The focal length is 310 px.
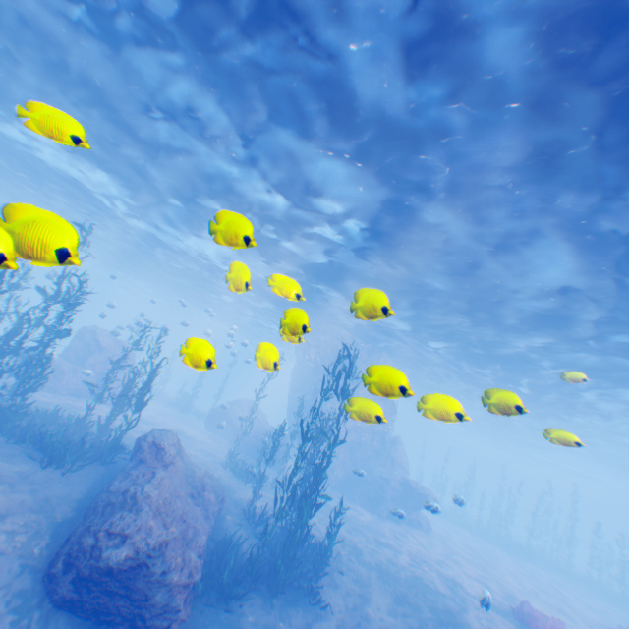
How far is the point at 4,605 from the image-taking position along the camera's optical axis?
6273 mm

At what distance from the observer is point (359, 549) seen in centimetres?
1450

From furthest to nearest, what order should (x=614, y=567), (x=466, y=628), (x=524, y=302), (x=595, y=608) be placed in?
(x=614, y=567), (x=595, y=608), (x=524, y=302), (x=466, y=628)

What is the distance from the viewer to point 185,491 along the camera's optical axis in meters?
11.4

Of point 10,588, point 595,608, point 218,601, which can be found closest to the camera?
point 10,588

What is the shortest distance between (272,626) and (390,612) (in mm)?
4436

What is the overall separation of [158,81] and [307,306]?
1823 cm

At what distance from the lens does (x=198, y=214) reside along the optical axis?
62.4ft

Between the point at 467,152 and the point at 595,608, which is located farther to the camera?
the point at 595,608

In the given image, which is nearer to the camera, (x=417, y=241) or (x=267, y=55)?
(x=267, y=55)

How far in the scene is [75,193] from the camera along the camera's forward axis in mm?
23359

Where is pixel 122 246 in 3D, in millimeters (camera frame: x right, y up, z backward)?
(-19311, 6865, -31609)

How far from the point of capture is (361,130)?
9.68m

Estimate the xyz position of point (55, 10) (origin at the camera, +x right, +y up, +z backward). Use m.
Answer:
(-8.15, 9.57, -9.90)

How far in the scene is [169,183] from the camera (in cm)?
1691

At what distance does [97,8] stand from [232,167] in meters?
5.86

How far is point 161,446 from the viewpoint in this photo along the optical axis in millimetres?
11867

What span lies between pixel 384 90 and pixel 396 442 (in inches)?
1073

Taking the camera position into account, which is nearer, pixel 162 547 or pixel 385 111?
pixel 162 547

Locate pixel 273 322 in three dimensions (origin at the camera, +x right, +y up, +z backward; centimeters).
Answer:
(-480, -98, -3700)

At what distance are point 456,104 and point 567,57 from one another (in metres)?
2.22

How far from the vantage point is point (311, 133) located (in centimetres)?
1048

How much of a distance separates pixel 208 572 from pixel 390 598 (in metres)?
7.08
